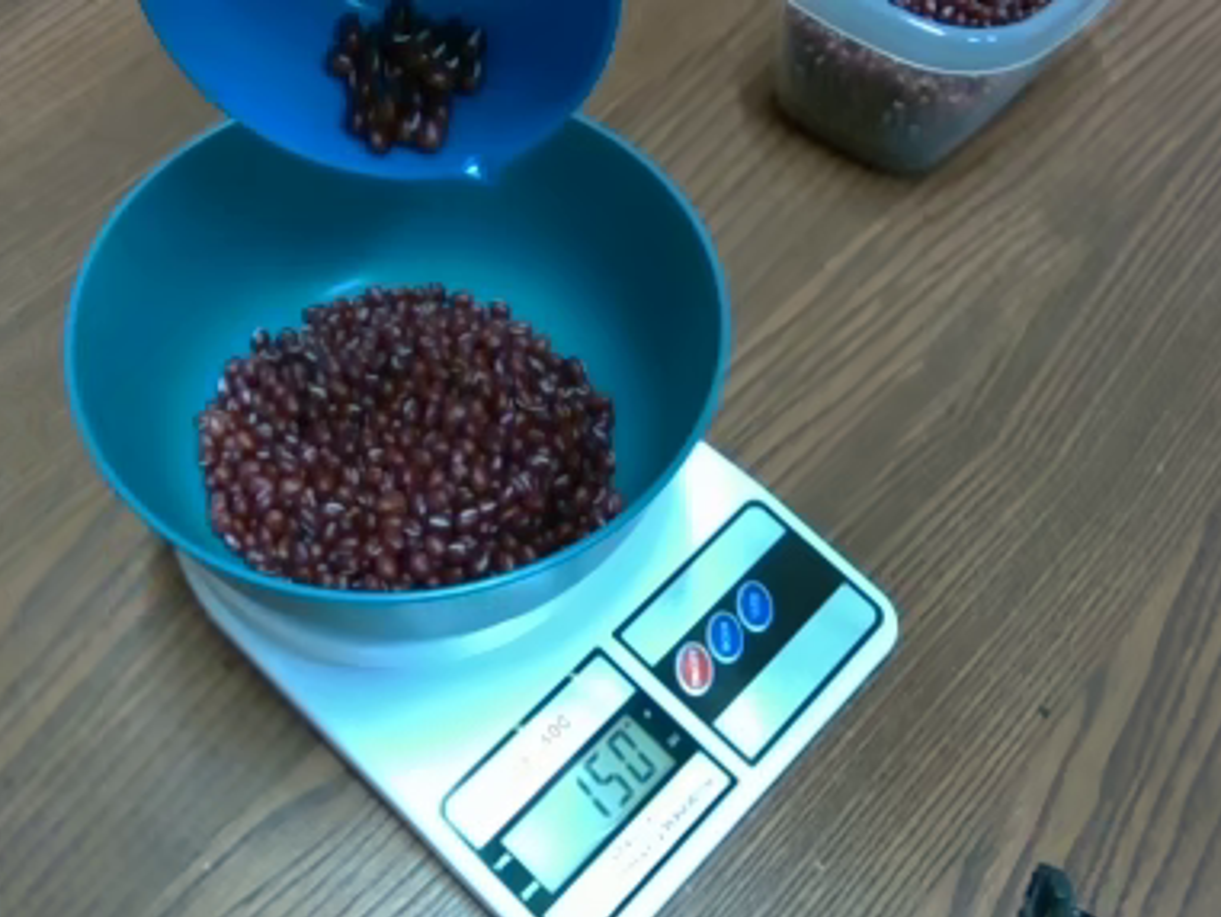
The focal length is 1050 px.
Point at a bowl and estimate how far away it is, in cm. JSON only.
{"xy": [251, 235], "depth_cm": 31.5}
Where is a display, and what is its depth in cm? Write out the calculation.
Location: (623, 764)
Edge pixels: (527, 866), (652, 737)
Apparent size = √((652 - 527)² + (866 - 737)²) = 180 px
Real size ≈ 5.1 cm
Distance from the camera = focal length · real size / apparent size = 1050 · 5.1 / 180 = 29.8 cm
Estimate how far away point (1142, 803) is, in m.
0.310
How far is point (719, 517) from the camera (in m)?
0.329
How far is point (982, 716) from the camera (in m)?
0.323
